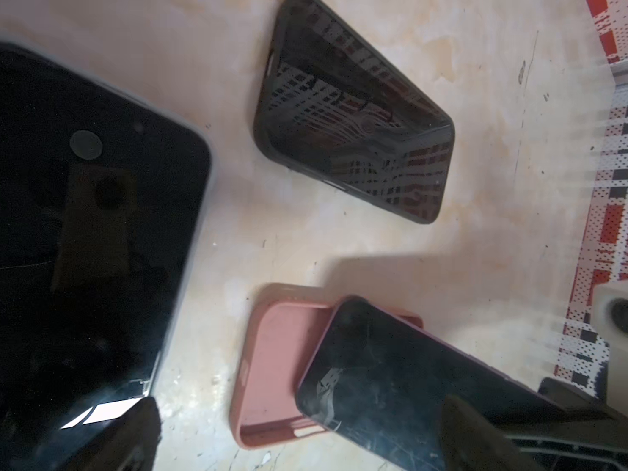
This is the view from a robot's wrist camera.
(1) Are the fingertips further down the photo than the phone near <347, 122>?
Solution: Yes.
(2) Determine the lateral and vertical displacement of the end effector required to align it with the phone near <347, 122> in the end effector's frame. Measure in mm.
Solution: You'd move 29 millimetres right and 76 millimetres up.
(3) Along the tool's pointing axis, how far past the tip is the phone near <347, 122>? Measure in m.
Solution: Still 0.11 metres.
